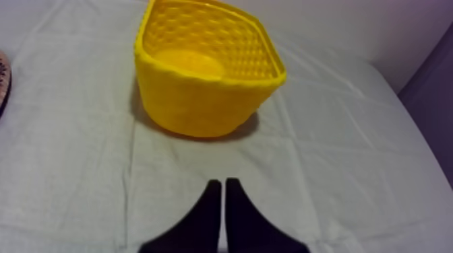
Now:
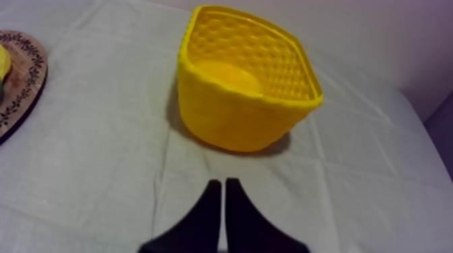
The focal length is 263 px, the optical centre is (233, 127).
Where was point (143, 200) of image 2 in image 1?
[114, 197]
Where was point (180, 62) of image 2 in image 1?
[136, 54]
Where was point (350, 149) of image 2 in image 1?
[322, 125]
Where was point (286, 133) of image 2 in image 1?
[253, 114]
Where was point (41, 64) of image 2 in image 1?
[4, 72]
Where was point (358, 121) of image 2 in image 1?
[328, 96]
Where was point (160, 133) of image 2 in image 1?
[125, 127]
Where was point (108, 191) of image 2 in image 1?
[79, 191]
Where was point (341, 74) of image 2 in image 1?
[308, 51]
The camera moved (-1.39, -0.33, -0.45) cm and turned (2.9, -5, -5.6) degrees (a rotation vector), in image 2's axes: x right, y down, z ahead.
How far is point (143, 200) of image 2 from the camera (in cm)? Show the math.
Same point in image 1: (114, 197)
Lens distortion: too large to triangulate
Depth by eye ≈ 24.5 cm
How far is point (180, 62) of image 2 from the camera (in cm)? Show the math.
Same point in image 1: (136, 54)
Lens distortion: too large to triangulate
Depth by eye ≈ 24.7 cm
